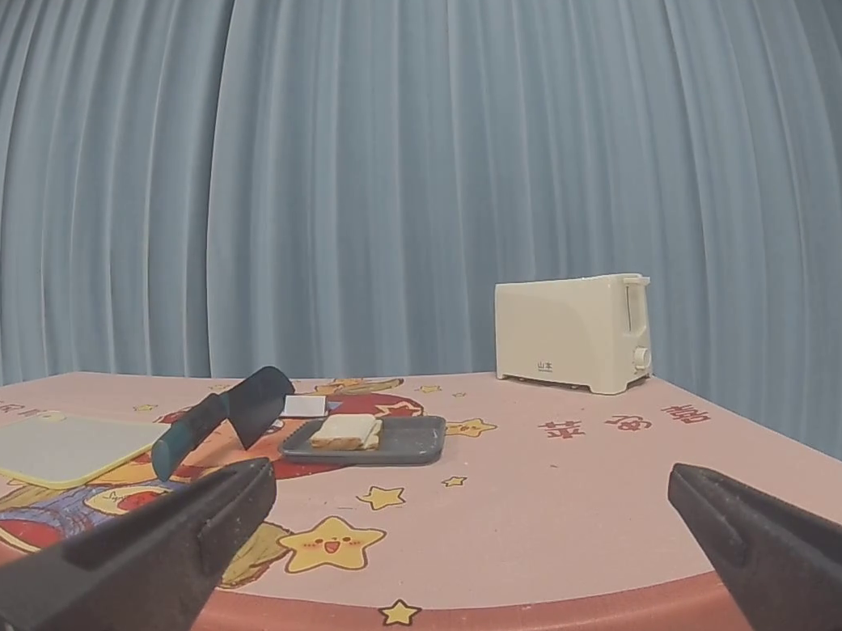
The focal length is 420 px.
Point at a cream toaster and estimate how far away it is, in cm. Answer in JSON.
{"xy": [581, 333], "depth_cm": 56.0}
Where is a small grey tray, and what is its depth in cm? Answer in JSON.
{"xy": [408, 441], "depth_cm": 38.8}
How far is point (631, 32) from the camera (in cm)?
126.9
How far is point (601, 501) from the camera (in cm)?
26.3
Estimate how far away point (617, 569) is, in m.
0.189
